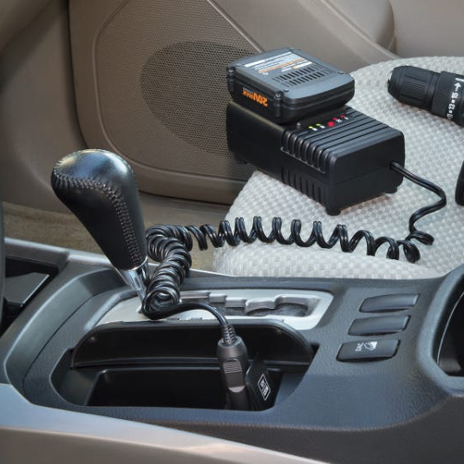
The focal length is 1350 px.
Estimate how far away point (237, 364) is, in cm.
99.0
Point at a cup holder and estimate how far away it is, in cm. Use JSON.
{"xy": [171, 364], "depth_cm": 104.4}
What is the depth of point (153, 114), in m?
1.690
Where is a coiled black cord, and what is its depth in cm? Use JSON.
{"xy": [183, 243], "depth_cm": 125.2}
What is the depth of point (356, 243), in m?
1.265
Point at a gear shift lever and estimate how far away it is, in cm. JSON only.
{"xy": [107, 209], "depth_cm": 99.3}
